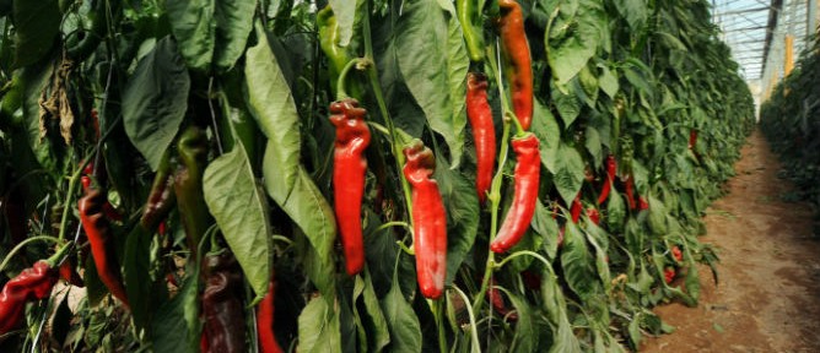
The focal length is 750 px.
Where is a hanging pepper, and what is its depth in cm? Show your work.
Pixel: (350, 178)
Endpoints: (348, 98), (352, 275)
Size in the image = √((352 − 348)² + (275 − 98)²) = 177 px
Actual size ≈ 17.5 cm
Depth = focal length × actual size / size in the image = 750 × 17.5 / 177 = 74.2 cm
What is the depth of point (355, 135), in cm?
74.2
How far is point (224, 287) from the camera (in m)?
0.721
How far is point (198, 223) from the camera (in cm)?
71.6
